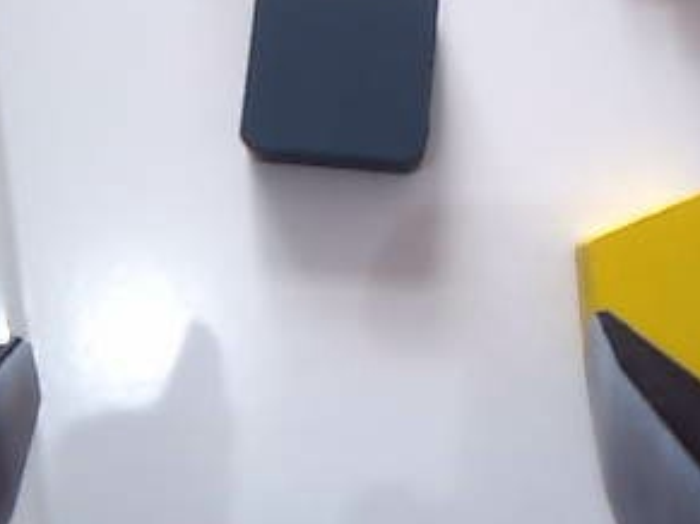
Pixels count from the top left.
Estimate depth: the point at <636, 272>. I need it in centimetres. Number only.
18.3
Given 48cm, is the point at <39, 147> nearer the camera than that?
Yep
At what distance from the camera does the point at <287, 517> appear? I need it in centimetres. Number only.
19.7
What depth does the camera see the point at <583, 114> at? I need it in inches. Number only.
7.7
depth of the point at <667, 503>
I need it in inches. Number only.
4.2
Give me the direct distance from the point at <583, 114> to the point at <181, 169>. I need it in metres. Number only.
0.073
